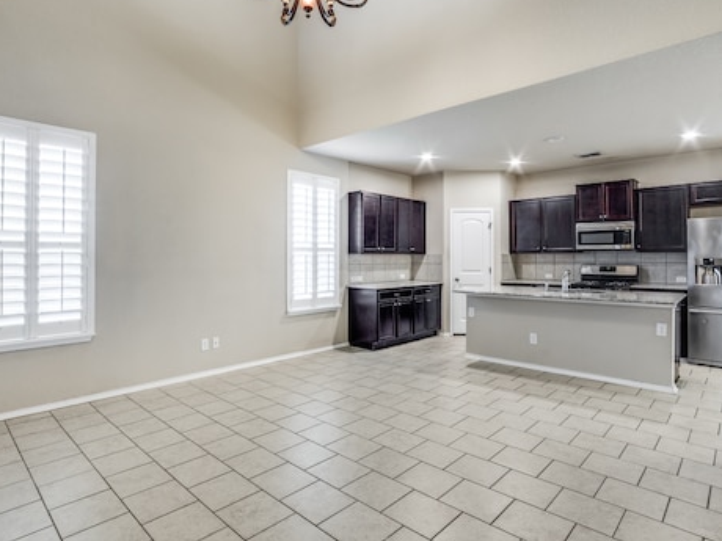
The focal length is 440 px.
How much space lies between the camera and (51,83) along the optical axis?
3.80 meters

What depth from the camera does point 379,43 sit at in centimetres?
480

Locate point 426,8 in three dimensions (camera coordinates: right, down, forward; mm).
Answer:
(645, -2580, 4342)

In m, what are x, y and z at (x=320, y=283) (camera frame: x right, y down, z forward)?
(-0.55, 0.18, 6.12)

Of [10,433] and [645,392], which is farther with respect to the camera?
[645,392]

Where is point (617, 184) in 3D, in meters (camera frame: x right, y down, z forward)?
(3.67, -1.23, 6.24)

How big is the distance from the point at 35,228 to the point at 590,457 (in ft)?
15.0

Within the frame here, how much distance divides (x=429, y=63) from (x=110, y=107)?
3068 mm

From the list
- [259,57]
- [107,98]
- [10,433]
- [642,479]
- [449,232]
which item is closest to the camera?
[642,479]

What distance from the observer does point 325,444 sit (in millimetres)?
3104

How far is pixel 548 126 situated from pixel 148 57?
421cm

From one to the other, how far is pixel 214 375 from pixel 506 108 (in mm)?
4135

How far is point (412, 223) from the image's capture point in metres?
7.47

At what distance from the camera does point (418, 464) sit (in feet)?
9.12

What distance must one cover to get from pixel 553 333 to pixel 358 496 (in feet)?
10.7

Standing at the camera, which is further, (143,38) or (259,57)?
(259,57)

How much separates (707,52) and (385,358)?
4310mm

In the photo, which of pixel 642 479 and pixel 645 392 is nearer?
pixel 642 479

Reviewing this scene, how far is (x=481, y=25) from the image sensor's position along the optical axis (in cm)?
396

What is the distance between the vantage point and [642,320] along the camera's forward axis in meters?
4.24

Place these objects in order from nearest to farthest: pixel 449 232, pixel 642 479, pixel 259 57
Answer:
pixel 642 479 < pixel 259 57 < pixel 449 232

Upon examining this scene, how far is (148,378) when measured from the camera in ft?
14.6

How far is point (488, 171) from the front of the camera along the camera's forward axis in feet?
24.0
